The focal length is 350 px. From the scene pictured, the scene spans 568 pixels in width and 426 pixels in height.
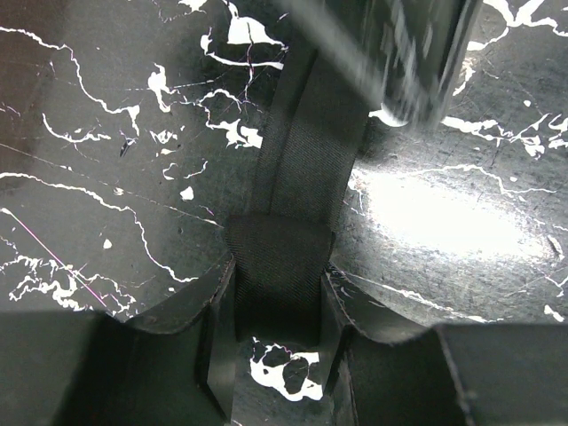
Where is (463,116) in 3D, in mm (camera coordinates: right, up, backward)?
(76, 42, -146)

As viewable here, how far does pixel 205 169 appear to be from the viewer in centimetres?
16.2

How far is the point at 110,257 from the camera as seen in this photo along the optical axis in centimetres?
17.0

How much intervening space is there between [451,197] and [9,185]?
21.7cm

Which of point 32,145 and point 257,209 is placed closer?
point 257,209

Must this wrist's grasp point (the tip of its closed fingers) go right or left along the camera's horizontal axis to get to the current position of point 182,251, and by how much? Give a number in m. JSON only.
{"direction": "left", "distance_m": 0.047}

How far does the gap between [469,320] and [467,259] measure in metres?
0.026

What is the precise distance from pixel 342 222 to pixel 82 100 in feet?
0.466

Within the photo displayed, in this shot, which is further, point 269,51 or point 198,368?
point 269,51

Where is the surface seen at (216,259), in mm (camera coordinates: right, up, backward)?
(-32, -20, -162)

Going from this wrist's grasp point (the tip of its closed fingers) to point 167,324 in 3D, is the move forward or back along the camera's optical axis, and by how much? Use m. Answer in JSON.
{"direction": "back", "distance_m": 0.077}

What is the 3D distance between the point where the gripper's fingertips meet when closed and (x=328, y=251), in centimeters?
2.9

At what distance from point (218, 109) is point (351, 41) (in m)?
0.096

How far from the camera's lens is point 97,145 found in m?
0.171

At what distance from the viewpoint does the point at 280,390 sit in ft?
0.517

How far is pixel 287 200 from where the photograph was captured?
0.150 meters

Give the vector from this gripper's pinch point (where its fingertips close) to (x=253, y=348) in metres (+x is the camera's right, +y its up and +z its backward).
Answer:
(-0.013, -0.042, -0.010)

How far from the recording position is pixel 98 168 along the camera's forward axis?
171 millimetres

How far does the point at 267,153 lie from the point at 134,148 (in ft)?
0.221

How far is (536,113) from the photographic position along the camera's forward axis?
0.141m

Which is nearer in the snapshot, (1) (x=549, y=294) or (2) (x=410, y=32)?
(2) (x=410, y=32)

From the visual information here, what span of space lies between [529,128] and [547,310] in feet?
0.248

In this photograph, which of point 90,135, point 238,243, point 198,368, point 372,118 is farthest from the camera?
point 90,135

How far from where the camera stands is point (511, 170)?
143 millimetres

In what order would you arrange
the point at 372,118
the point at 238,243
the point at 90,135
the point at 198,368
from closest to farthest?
1. the point at 198,368
2. the point at 238,243
3. the point at 372,118
4. the point at 90,135

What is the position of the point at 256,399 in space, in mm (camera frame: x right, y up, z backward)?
(-14, -85, -159)

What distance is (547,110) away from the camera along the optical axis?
5.54 inches
